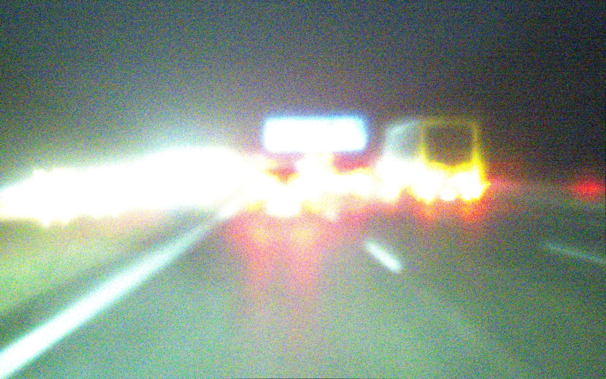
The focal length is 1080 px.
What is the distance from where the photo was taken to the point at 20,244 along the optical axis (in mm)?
12563

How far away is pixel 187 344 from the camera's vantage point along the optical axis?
30.9 ft

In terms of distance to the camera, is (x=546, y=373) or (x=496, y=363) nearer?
(x=546, y=373)

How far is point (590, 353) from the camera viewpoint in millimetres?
9164

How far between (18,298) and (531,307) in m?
5.78

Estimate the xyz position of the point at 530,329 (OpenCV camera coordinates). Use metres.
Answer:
(2.26, 1.41, 10.67)

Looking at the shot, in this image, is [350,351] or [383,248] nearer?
[350,351]

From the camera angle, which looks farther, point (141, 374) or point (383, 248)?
point (383, 248)

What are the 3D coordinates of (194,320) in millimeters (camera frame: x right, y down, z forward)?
(-1080, 1358, 10986)

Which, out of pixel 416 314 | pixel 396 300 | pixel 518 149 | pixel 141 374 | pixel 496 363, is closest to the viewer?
pixel 141 374

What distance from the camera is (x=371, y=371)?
323 inches

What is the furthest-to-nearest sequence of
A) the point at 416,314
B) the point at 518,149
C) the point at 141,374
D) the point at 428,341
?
the point at 518,149 → the point at 416,314 → the point at 428,341 → the point at 141,374

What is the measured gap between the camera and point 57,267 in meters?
14.3

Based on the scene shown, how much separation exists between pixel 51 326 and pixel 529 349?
4508 mm

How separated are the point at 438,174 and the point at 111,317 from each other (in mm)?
37337

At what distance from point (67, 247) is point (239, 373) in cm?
764

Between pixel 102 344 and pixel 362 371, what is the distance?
2.51 metres

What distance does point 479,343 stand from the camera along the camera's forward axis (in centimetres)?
967

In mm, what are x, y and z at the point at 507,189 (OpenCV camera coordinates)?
(9067, 160, 47533)

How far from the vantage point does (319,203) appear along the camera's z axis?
28846mm

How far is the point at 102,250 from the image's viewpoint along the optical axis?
58.1 ft

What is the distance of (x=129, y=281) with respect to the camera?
48.1ft

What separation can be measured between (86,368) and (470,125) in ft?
134
